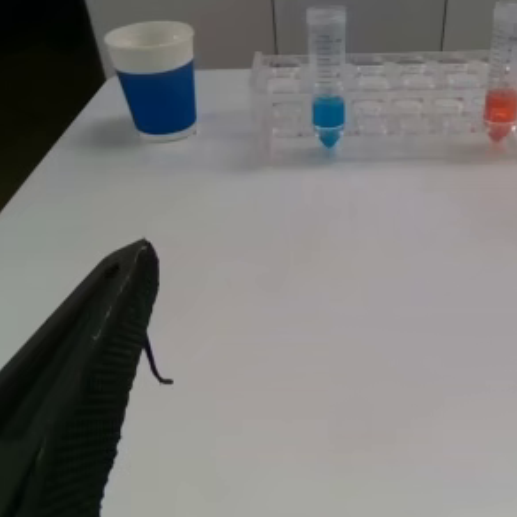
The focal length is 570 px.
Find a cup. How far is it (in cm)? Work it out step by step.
Pixel: (149, 45)
Edge pixels: (148, 21), (153, 140)
Span in the image = √((153 − 148)² + (140 − 21)²) = 119 px
True span ≈ 10.8 cm
Depth = focal length × true span ÷ span in the image = 570 × 10.8 ÷ 119 = 51.7 cm
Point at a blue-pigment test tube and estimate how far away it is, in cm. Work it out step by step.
Pixel: (323, 16)
Edge pixels: (326, 7), (326, 147)
Span in the image = 147 − 7 = 140 px
True span ≈ 10.9 cm
Depth = focal length × true span ÷ span in the image = 570 × 10.9 ÷ 140 = 44.4 cm
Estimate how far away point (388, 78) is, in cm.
48.5
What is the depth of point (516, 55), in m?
0.451
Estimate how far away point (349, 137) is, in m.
0.492
